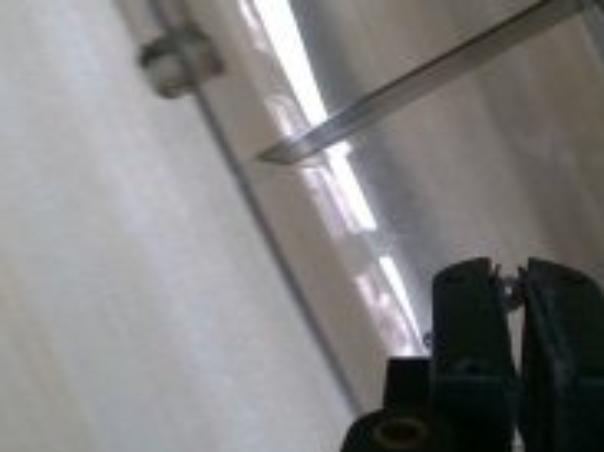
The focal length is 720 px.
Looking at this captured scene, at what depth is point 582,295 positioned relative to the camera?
81mm

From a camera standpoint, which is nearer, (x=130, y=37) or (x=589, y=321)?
(x=589, y=321)

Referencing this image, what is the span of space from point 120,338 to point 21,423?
3.4cm

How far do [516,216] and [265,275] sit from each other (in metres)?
0.062

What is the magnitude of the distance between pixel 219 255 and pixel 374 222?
0.039 metres

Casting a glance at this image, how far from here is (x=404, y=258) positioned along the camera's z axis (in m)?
0.171

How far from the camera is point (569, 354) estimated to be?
6.8 centimetres

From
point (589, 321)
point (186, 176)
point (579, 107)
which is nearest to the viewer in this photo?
point (589, 321)

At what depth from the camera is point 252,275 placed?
179 millimetres

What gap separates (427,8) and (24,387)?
13.6 cm

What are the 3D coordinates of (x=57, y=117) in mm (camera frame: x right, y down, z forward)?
(-58, -26, 190)

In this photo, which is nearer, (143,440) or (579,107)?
(579,107)

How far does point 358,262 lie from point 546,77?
6.3 cm

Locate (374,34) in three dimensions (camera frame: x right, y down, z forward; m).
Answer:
(0.018, -0.045, 0.172)

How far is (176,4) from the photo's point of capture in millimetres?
134

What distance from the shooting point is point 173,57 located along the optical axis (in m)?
0.132

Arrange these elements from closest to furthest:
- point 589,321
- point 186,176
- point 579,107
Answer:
point 589,321 → point 579,107 → point 186,176

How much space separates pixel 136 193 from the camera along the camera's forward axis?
186 millimetres

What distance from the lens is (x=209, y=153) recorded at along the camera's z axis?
0.182 metres

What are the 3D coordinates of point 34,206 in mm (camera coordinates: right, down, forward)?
(-64, -4, 192)

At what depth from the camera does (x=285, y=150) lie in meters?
0.177

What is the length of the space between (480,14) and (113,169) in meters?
0.096

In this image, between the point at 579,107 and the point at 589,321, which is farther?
the point at 579,107
